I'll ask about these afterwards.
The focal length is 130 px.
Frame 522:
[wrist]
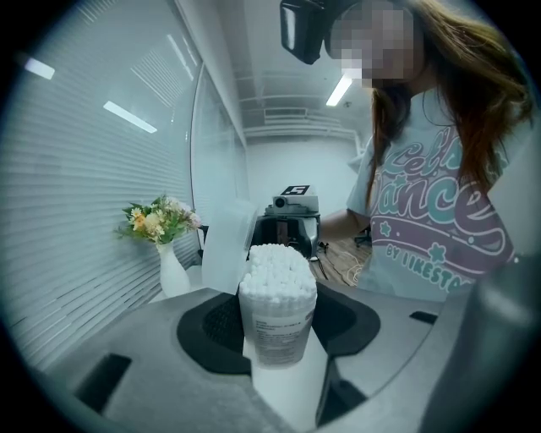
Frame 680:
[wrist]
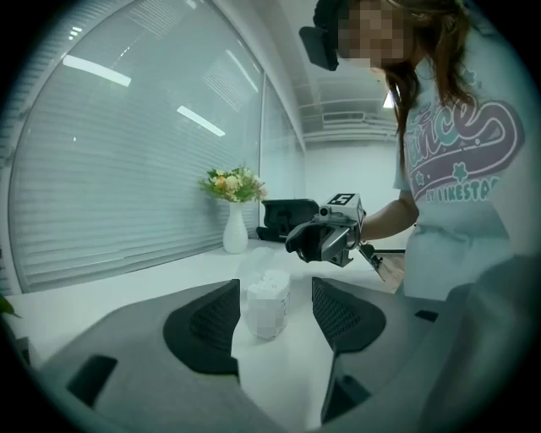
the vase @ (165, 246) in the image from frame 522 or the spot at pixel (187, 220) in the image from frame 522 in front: vase @ (165, 246) in the image from frame 522
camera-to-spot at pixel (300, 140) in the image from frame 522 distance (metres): 2.86
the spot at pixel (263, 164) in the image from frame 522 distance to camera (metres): 2.80
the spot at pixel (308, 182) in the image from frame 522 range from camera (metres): 2.94
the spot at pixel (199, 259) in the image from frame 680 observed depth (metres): 0.44
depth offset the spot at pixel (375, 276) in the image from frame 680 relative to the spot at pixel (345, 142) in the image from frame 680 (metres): -2.32
